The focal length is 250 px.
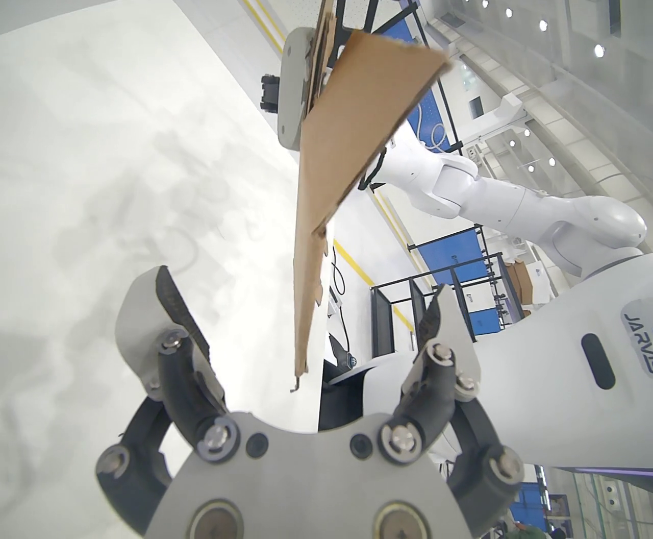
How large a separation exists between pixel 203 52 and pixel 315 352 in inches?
23.82

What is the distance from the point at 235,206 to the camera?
399 millimetres

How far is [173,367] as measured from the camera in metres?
0.073

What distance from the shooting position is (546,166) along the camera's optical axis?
4114mm

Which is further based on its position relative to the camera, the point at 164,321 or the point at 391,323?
the point at 391,323

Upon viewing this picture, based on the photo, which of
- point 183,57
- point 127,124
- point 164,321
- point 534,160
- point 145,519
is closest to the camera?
point 145,519

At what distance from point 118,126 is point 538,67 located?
6.405 metres

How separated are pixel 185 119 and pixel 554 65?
6.123m

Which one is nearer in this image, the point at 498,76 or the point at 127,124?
the point at 127,124

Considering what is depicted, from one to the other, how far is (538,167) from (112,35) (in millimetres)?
6184

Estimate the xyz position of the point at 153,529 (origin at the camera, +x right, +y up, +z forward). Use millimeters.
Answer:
(-32, -51, 44)

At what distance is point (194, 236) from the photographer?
319 mm

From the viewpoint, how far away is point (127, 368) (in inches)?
8.63

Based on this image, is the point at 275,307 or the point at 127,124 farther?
the point at 275,307

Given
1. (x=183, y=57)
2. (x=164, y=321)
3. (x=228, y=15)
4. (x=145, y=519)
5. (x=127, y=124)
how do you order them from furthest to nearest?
(x=228, y=15)
(x=183, y=57)
(x=127, y=124)
(x=164, y=321)
(x=145, y=519)

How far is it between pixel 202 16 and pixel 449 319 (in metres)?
2.329

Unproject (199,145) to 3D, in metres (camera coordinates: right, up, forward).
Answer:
(-0.173, 0.197, 0.365)

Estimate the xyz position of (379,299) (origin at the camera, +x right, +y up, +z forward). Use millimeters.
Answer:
(660, -246, 2383)

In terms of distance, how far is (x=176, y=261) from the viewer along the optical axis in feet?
0.951

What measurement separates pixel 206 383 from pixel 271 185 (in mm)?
480

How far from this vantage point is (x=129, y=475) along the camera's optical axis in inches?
2.23

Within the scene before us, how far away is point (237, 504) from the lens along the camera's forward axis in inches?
1.89

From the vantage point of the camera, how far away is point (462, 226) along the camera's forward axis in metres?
3.626
